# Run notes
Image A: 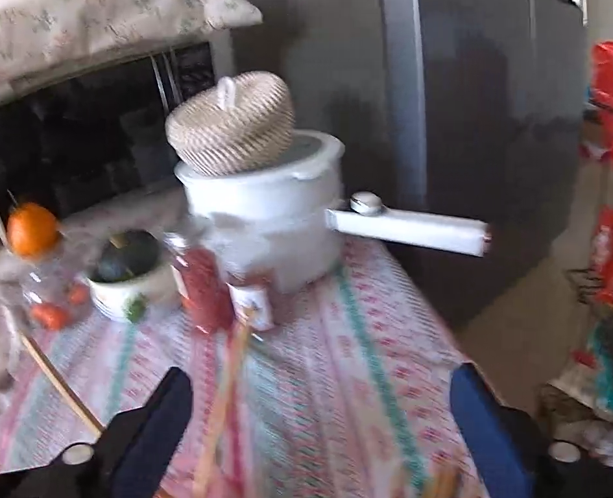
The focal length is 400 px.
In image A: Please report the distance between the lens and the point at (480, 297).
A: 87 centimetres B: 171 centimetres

A: 87 centimetres

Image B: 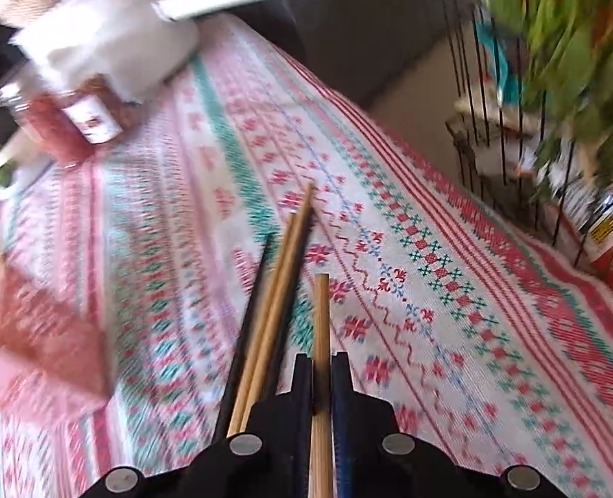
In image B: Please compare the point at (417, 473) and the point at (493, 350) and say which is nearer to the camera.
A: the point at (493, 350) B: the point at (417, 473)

B: the point at (417, 473)

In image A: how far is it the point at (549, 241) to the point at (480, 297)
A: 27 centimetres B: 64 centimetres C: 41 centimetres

C: 41 centimetres

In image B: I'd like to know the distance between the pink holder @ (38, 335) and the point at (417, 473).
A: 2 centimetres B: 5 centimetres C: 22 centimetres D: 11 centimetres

C: 22 centimetres

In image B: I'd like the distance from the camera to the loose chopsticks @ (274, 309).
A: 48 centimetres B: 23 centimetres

B: 23 centimetres

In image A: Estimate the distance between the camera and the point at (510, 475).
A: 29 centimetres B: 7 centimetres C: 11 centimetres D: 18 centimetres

B: 7 centimetres

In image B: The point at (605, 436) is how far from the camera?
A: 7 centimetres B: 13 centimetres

B: 13 centimetres

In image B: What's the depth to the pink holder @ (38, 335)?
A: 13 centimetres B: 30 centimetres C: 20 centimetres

C: 20 centimetres

